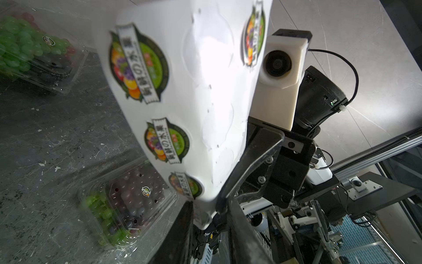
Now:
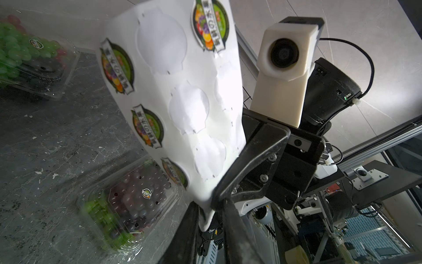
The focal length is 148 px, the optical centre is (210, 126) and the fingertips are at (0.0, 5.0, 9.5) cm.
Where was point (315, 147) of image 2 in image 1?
[307, 148]
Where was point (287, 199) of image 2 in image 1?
[283, 198]
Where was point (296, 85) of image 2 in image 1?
[289, 92]
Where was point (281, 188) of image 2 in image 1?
[277, 188]
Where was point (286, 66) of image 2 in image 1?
[280, 75]
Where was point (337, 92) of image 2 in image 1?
[324, 97]
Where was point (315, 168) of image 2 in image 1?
[307, 168]
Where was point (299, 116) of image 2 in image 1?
[291, 121]
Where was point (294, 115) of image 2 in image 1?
[287, 119]
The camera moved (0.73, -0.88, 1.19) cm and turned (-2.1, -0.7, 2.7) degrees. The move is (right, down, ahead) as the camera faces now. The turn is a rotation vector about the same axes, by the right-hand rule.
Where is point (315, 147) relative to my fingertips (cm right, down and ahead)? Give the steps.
In image 1: (307, 148)
Lens distortion: small
Corrected for the turn = (307, 148) rotated by (2.1, 0.7, -2.7) degrees = (310, 138)
Parallax in y = 138 - 147 = -9 px, too small to triangulate
Depth ≈ 12.9 cm
Right of the camera = (x - centre x) * depth / focal length = (315 - 210) * 12.9 / 148 = 9.2 cm
Down from the camera = (y - centre y) * depth / focal length = (147 - 126) * 12.9 / 148 = 1.8 cm
From the fingertips = (right, down, depth) - fingertips = (9.2, 1.8, 12.9) - (0.0, 5.0, 9.5) = (9.2, -3.2, 3.4) cm
Would closing now pinch that exact spot? no
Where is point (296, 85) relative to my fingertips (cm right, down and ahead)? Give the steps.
In image 1: (289, 92)
Lens distortion: small
Corrected for the turn = (289, 92) rotated by (2.1, 0.7, -2.7) degrees = (290, 82)
Parallax in x = 290 - 296 = -6 px, too small to triangulate
Depth ≈ 11.9 cm
Right of the camera ≈ 6.9 cm
Down from the camera ≈ -3.1 cm
From the fingertips = (right, down, depth) - fingertips = (6.9, -3.1, 11.9) - (0.0, 5.0, 9.5) = (6.9, -8.1, 2.4) cm
Would closing now pinch that exact spot? no
